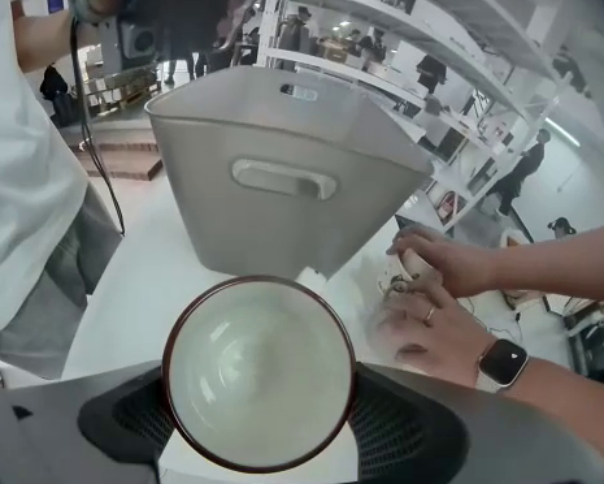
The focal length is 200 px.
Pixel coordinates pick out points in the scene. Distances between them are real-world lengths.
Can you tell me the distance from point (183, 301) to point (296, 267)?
0.621 ft

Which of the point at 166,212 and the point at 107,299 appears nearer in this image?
the point at 107,299

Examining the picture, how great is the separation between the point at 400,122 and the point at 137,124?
2583mm

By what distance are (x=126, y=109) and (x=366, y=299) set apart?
3.274 m

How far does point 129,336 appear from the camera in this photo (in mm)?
201

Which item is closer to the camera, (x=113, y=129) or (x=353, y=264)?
(x=353, y=264)

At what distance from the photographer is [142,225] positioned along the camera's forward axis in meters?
0.316

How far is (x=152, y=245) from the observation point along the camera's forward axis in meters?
0.301

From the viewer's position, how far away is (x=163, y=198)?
0.371 meters

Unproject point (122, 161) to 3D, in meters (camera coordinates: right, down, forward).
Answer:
(-1.700, -0.855, 1.386)

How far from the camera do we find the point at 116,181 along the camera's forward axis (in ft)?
4.350

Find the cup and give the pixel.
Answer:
[259, 362]

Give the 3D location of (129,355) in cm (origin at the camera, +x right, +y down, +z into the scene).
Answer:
(-24.5, 16.3, 18.6)

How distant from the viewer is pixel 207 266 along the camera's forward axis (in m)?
0.302

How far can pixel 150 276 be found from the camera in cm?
26.7

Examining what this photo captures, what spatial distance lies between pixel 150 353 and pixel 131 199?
1702 millimetres

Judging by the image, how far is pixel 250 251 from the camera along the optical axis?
26.3 centimetres

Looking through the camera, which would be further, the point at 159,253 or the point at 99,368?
the point at 159,253
